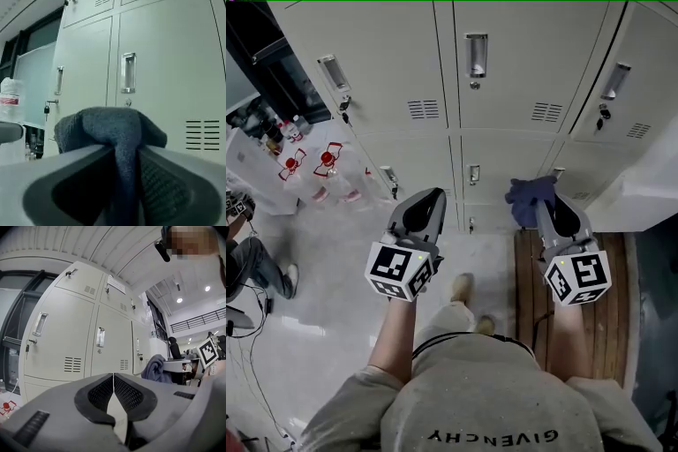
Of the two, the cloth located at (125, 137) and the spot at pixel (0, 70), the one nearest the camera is the cloth located at (125, 137).
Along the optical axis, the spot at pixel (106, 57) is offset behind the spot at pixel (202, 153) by 0.4 ft.
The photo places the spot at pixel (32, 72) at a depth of 7.5 ft.
